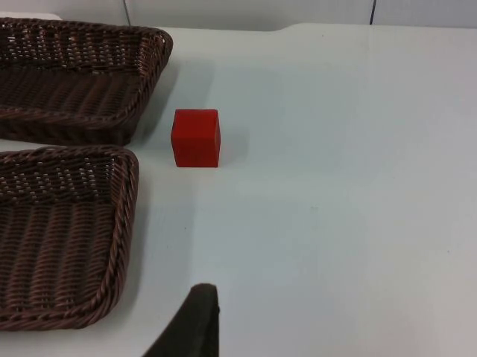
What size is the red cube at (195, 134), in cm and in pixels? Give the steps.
True size ≈ 6.6 cm
Edge pixels: (195, 109), (195, 166)
Apparent size = 166 - 109 = 57 px
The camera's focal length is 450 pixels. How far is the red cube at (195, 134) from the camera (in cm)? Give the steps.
Depth = focal length × true size / apparent size = 450 × 6.6 / 57 = 52.1 cm
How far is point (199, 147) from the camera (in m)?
0.51
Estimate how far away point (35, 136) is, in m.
0.56
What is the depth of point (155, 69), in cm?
55.3
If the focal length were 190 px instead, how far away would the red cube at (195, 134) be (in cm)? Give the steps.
Depth = focal length × true size / apparent size = 190 × 6.6 / 57 = 22.0 cm
